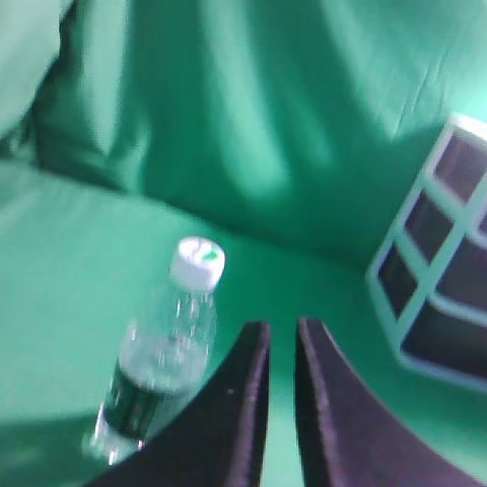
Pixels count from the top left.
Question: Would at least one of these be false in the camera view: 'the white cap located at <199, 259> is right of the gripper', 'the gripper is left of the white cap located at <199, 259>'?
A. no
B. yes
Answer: B

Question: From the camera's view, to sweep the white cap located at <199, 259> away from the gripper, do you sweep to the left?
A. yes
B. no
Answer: A

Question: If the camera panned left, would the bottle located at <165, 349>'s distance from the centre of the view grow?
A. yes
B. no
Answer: B

